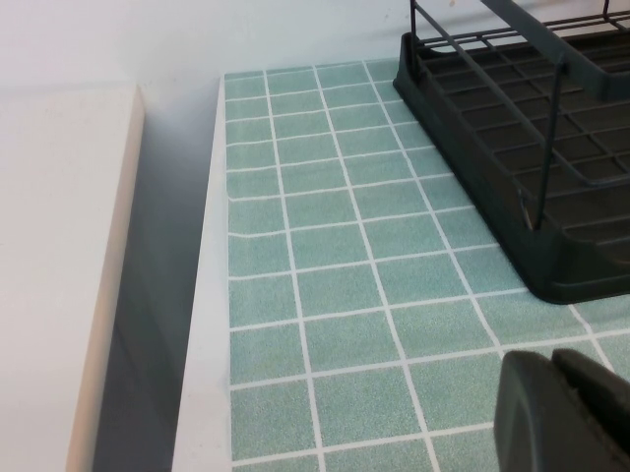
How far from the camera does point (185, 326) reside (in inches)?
32.83

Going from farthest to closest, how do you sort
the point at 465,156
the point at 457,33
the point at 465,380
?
the point at 457,33, the point at 465,156, the point at 465,380

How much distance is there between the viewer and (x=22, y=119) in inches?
23.02

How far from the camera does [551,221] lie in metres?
0.34

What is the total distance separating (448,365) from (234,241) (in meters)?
0.17

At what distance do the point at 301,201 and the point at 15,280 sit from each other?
0.669 ft

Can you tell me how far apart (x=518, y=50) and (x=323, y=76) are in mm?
194

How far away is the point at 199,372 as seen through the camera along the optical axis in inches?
13.07

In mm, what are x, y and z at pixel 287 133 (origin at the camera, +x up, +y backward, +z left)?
(97, -535, 26)

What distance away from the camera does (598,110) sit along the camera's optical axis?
0.50 m

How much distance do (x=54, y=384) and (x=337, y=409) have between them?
15.7 centimetres

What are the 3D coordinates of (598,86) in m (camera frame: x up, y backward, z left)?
(0.067, -0.261, -0.121)

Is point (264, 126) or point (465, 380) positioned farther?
point (264, 126)

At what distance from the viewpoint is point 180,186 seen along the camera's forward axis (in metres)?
0.70

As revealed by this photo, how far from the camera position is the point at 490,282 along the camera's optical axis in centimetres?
37.4

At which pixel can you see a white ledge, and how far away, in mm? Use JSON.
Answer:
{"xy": [60, 255], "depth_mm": 421}

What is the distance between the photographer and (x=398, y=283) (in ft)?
1.24

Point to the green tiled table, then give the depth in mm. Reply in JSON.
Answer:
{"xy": [325, 286], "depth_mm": 379}

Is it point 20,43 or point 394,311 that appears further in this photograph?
point 20,43
